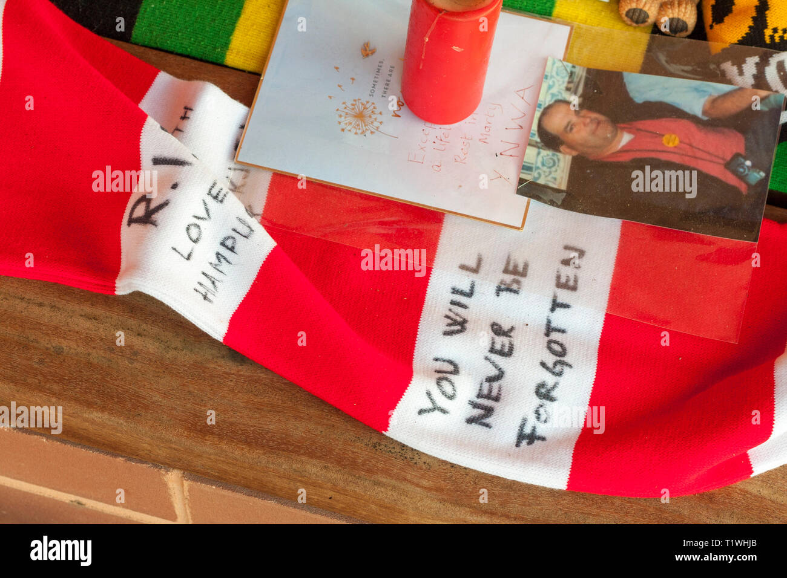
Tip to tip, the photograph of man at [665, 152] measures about 14.5 centimetres.
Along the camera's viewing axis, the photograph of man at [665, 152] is 52.5 centimetres out.
